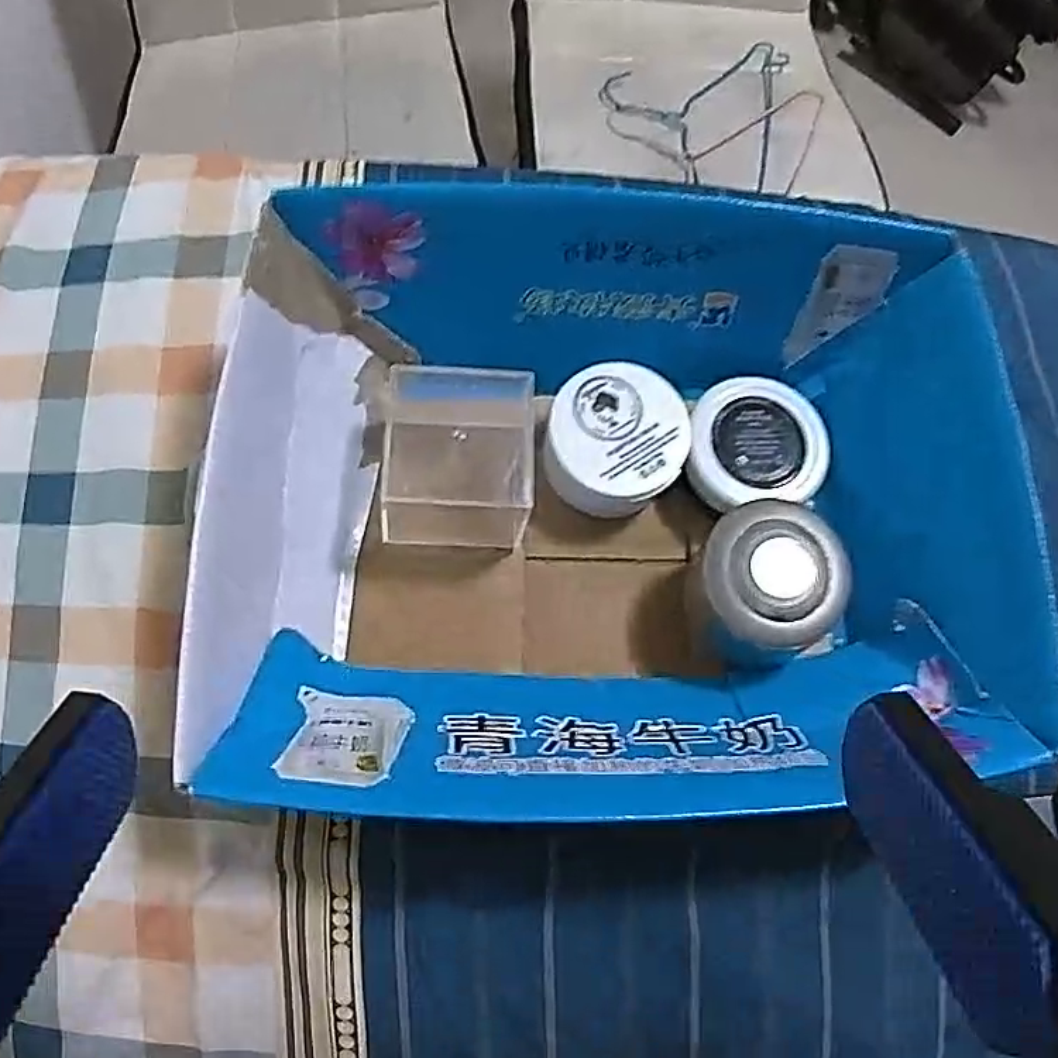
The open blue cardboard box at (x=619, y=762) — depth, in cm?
Looks like 31.0 centimetres.
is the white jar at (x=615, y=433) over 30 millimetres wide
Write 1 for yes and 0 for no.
1
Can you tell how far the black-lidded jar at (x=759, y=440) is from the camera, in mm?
Roughly 406 millimetres.
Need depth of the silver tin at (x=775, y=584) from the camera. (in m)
About 0.352 metres.
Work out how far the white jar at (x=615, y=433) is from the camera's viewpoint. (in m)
That's 0.400 metres.
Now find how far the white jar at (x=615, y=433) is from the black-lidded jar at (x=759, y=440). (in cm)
Looks like 7.3 centimetres.
